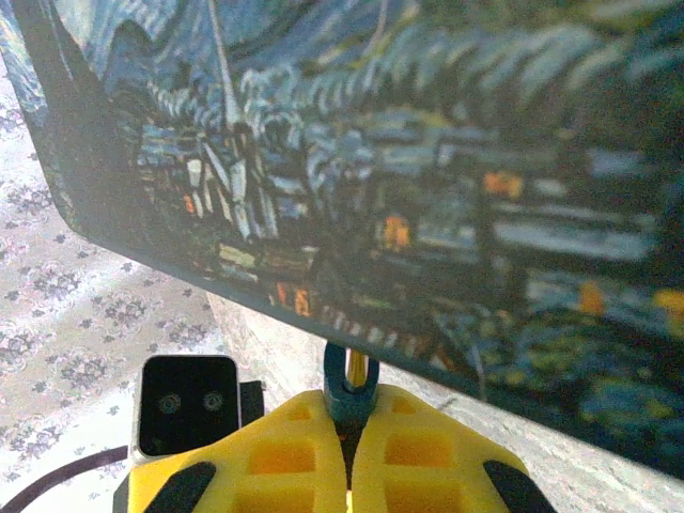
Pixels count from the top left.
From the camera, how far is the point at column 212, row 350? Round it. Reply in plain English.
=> 59 cm, roughly.
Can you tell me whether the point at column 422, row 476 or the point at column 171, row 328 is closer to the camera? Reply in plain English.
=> The point at column 422, row 476 is in front.
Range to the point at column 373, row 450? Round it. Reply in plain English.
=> I'd estimate 7 cm.
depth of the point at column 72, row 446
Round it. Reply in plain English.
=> 49 cm.
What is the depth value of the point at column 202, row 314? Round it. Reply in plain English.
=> The point at column 202, row 314 sits about 59 cm away.
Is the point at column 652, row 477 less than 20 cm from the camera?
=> yes
